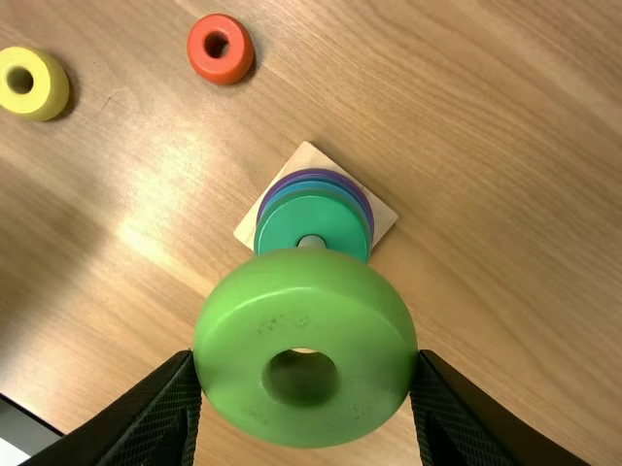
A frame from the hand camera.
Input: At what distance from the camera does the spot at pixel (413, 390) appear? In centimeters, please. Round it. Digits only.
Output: 9
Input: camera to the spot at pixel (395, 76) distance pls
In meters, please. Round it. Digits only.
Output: 0.26
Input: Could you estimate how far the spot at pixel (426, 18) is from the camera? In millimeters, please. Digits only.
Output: 256
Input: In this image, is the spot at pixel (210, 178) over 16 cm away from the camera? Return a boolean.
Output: True
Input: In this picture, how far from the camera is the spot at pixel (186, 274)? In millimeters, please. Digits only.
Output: 292
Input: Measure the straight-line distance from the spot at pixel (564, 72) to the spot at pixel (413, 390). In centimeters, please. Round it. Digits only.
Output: 27
